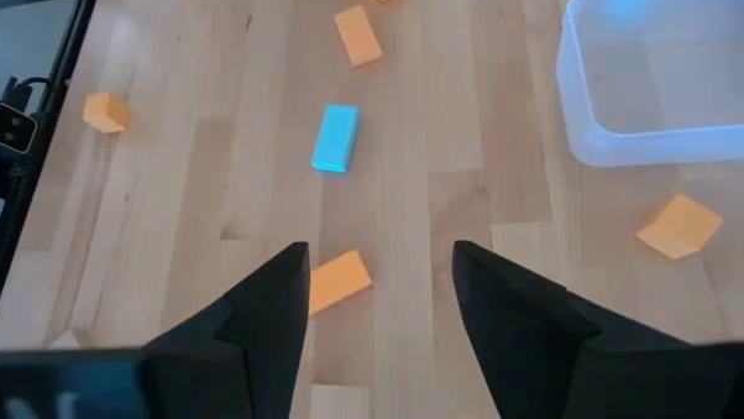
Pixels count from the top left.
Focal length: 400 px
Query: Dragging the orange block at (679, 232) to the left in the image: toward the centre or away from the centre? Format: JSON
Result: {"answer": "toward the centre"}
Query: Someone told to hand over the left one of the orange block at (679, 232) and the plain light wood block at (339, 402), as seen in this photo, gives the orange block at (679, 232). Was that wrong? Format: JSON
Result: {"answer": "yes"}
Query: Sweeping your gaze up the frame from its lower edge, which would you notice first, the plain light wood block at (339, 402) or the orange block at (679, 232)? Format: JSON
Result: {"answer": "the plain light wood block"}
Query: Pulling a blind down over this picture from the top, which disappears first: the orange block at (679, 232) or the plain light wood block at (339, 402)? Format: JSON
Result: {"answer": "the orange block"}
